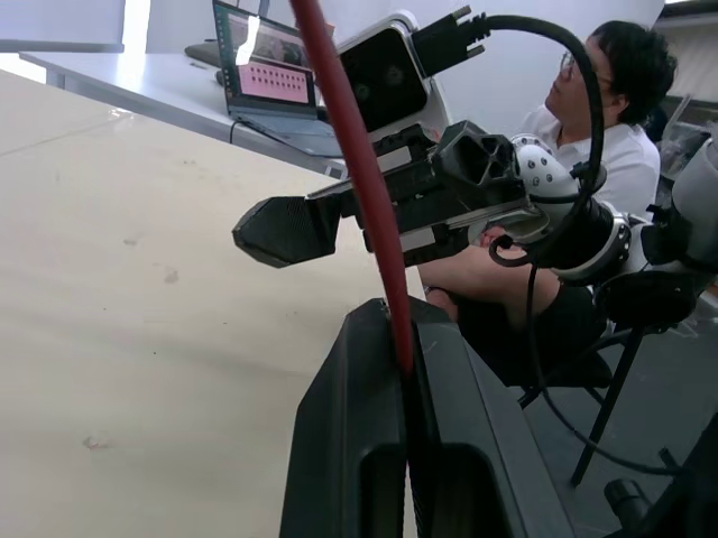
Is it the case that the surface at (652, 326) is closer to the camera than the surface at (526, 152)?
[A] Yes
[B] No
[B]
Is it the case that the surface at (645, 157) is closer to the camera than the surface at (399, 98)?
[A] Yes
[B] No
[B]
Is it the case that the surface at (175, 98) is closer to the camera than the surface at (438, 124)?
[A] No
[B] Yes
[A]
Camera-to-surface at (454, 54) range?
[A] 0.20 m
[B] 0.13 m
[A]
